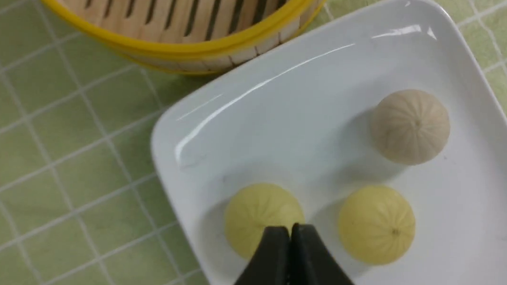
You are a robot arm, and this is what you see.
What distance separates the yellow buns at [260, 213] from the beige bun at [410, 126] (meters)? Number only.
0.113
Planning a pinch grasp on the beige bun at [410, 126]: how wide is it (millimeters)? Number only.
53
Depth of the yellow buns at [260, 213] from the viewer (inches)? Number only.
11.2
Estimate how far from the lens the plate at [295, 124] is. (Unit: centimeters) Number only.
31.9
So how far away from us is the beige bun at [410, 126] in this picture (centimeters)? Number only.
27.8
